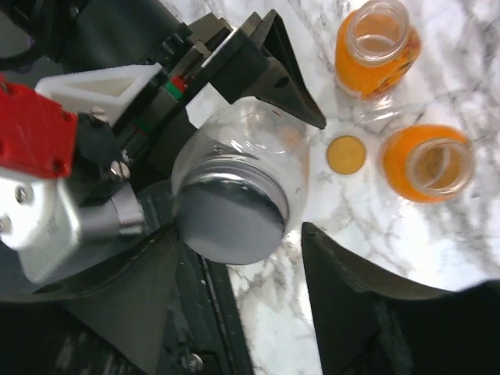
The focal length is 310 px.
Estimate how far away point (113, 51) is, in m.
0.130
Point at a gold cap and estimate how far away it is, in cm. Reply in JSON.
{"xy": [346, 154], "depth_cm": 31.0}
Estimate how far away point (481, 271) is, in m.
0.297
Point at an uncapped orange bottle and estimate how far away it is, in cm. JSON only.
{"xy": [376, 47], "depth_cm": 20.3}
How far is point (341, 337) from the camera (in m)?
0.085
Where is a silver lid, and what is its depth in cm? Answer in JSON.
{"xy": [229, 220], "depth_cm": 13.4}
